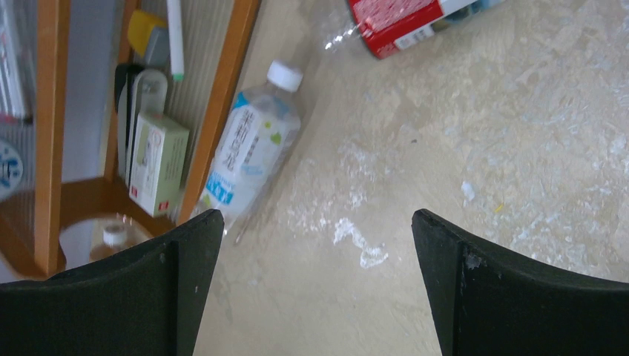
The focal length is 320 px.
Pushing the bottle at [262, 125] to the wooden rack at [75, 202] moves it, in depth from the camera, farther
Moving the bottle at [262, 125] over to the wooden rack at [75, 202] requires a horizontal shift in the frame to the left.
In image terms, the vertical direction the wooden rack at [75, 202] must move to reach the bottle at [262, 125] is up.
